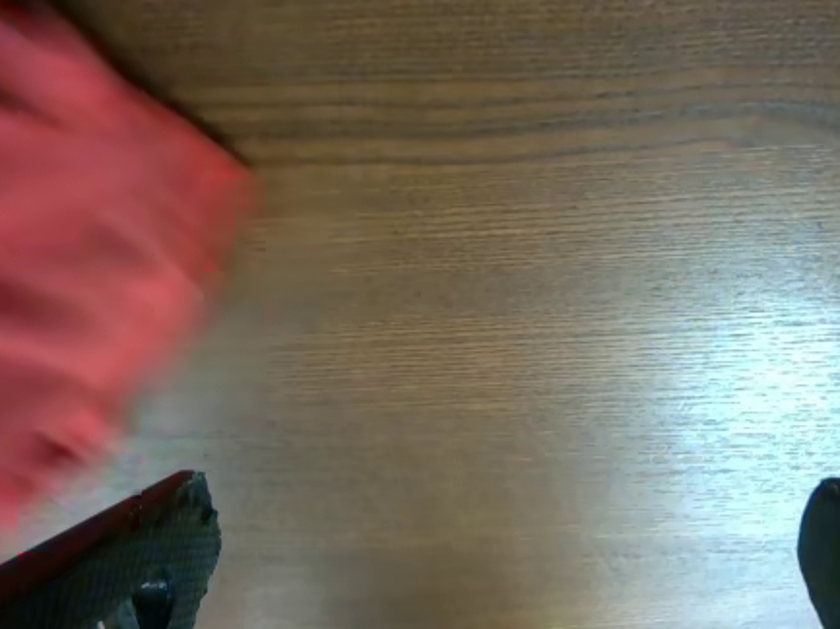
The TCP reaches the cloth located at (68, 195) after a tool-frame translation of 16.4 centimetres left, 0.3 centimetres up and 15.0 centimetres forward.
